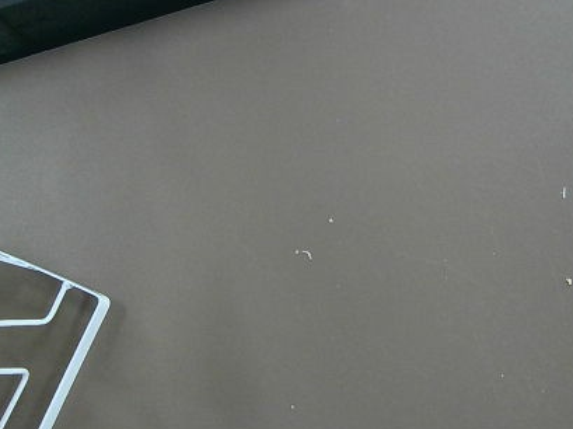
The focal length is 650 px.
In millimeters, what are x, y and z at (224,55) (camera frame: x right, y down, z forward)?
(-42, -110, 450)

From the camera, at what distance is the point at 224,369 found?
1.316 ft

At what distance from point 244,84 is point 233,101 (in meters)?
0.014

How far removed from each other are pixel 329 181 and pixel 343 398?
0.134 m

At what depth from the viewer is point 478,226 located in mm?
400

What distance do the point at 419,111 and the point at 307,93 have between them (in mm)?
76

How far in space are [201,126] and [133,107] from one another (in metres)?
0.050

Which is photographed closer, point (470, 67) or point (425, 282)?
point (425, 282)

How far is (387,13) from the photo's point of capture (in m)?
0.441

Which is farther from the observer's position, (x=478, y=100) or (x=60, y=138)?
(x=60, y=138)

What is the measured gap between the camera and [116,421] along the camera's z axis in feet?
1.320

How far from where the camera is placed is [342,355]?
0.393 m

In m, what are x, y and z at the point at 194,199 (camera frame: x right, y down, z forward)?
(-0.060, -0.010, 0.428)

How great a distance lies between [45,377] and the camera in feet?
1.357

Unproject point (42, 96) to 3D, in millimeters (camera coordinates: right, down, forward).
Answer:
(-168, -82, 460)

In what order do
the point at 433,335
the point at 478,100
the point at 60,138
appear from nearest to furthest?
1. the point at 433,335
2. the point at 478,100
3. the point at 60,138

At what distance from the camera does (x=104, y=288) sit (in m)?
0.423

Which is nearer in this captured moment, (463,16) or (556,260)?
(556,260)

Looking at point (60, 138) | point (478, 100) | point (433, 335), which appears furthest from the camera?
point (60, 138)

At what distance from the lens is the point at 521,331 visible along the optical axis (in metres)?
0.383

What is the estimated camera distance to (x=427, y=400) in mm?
381

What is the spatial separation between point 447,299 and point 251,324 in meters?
0.121

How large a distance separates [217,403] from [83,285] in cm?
11.4
